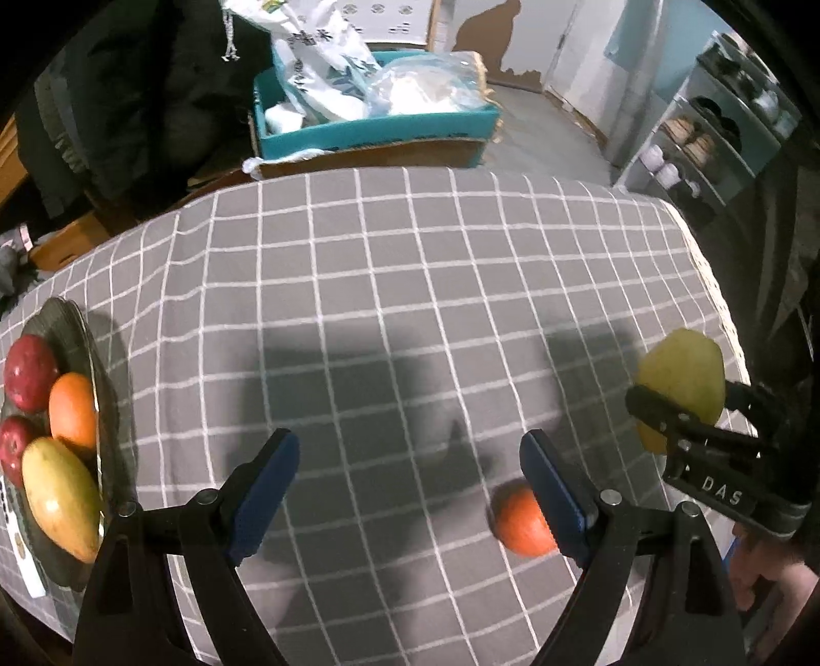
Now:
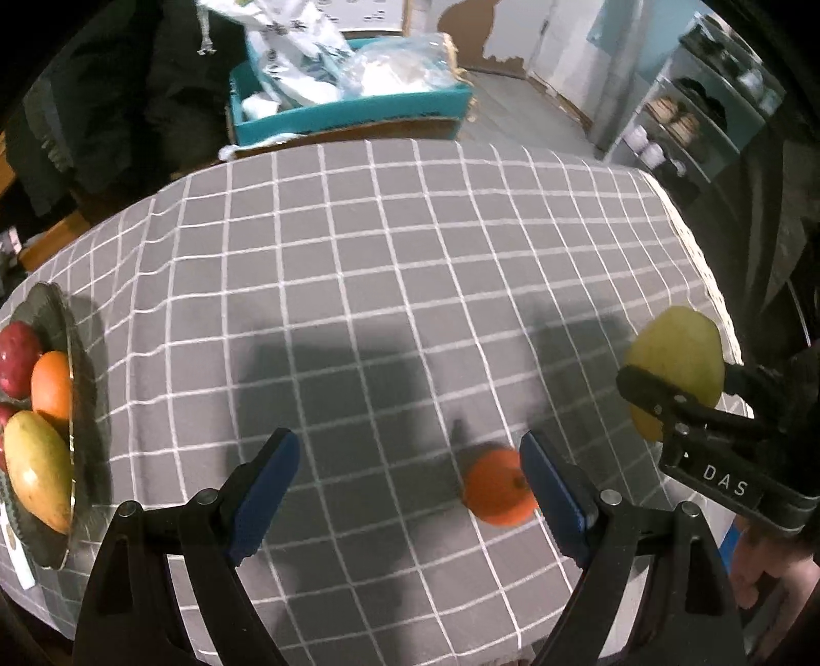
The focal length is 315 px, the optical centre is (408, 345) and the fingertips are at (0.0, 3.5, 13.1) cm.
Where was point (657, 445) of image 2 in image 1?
[662, 457]
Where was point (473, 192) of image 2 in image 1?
[508, 225]
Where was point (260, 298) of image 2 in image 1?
[297, 331]
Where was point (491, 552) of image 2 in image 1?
[517, 579]
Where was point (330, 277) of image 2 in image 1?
[369, 313]
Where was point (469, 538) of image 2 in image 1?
[483, 558]
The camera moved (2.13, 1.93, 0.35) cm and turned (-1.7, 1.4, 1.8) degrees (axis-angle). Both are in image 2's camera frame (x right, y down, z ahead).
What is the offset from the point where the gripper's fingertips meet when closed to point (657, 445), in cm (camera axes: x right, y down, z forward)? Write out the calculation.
Match in image 1: (662, 457)
Lens distortion: too large to triangulate
Depth by eye ≈ 19.7 cm
Right of the camera ≈ 21.5 cm
Down from the camera ≈ 8.6 cm
Offset = (right, down, depth) - fingertips = (21.5, 8.6, 19.7) - (0.0, 3.5, 13.1) = (21.5, 5.1, 6.6) cm
Between the fingers? no
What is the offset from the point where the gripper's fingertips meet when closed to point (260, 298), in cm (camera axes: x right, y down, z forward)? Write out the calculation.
Match in image 1: (297, 331)
Lens distortion: too large to triangulate
Depth by eye ≈ 19.1 cm
Right of the camera ≈ -9.8 cm
Down from the camera ≈ -3.1 cm
Offset = (right, down, depth) - fingertips = (-9.8, -3.1, 19.1) - (0.0, 3.5, 13.1) = (-9.8, -6.6, 6.0) cm
Between the fingers? no
